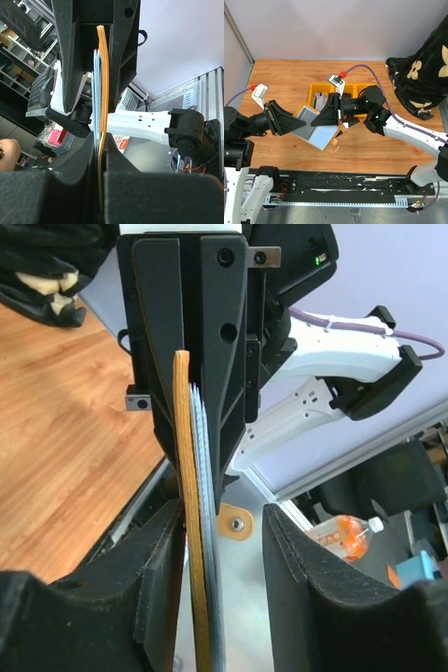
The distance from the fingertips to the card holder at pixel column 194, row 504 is 2.4 centimetres.
